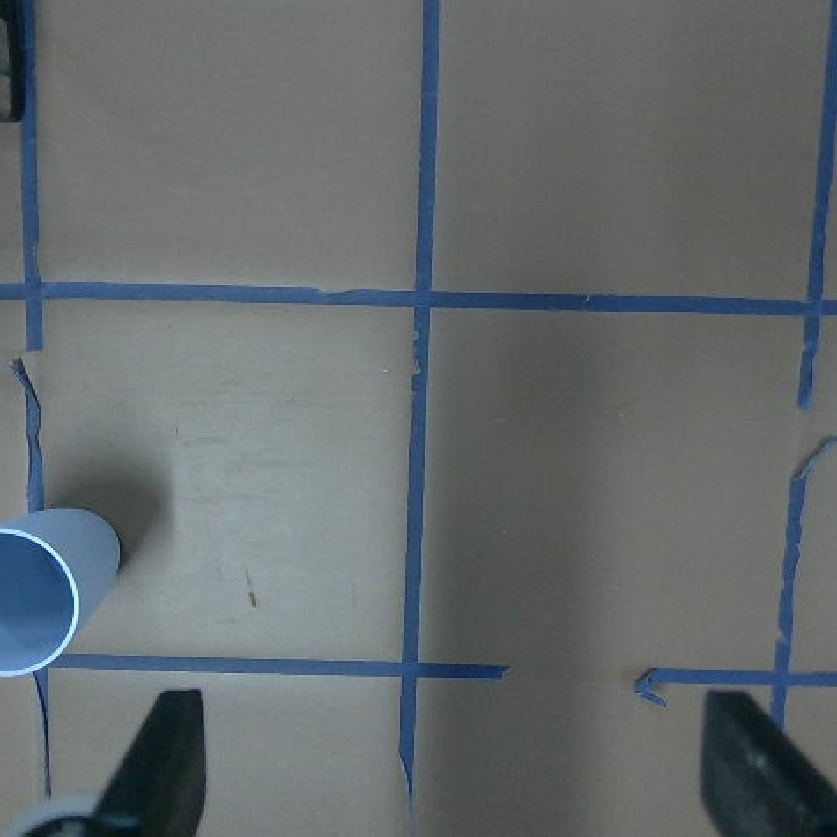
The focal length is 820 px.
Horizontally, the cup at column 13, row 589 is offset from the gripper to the left.
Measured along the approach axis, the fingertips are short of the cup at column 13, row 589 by 321 mm.
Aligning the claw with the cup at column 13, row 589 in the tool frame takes 237 mm to the left and 83 mm down.
